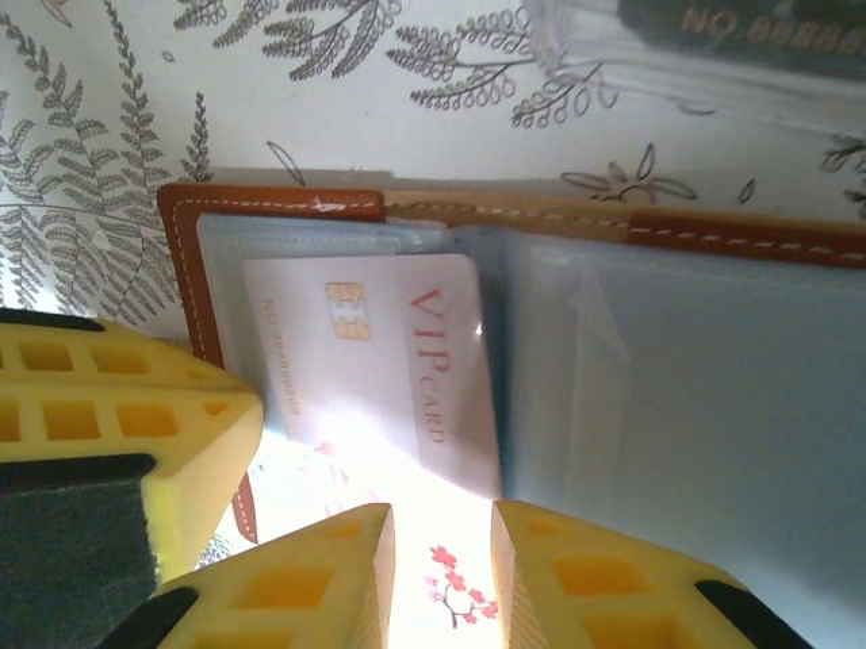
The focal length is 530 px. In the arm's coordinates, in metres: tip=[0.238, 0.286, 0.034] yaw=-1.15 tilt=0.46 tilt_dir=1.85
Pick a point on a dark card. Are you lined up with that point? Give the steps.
Dark card: at (758, 20)
Spot straight below the gripper: (466, 490)
Offset right in the image ≈ 0.036 m
Offset up in the image ≈ 0.079 m
Image right, in the arm's axes = (cos(yaw), sin(yaw)) = (cos(-1.15), sin(-1.15)) = (0.408, -0.913)
Image up, in the arm's axes = (-sin(yaw), cos(yaw)) = (0.913, 0.408)
Move = offset right * image right + offset up * image up = 0.036 * (0.408, -0.913) + 0.079 * (0.913, 0.408) = (0.087, -0.001) m
Goal = tip + move = (0.238, 0.286) + (0.087, -0.001) = (0.325, 0.285) m
Distance to move = sqrt(0.087^2 + (-0.001)^2) = 0.087 m
Lined up (within 0.02 m)? 0.087 >= 0.02, so no
